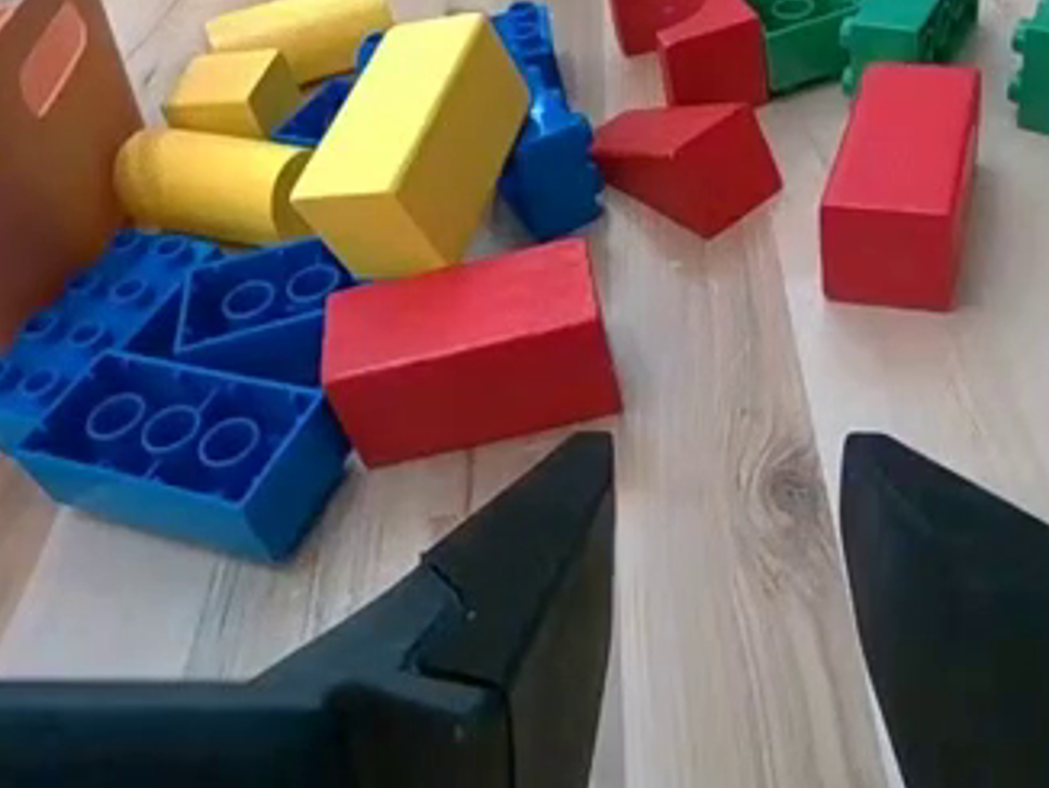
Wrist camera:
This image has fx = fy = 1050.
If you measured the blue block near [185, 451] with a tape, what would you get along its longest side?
Roughly 7.0cm.
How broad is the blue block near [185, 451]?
Roughly 3.7cm.
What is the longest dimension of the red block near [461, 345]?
Roughly 5.9cm.
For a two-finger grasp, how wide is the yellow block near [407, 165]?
Roughly 3.9cm.
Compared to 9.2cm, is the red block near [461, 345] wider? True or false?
False.
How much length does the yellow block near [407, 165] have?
Roughly 6.8cm.
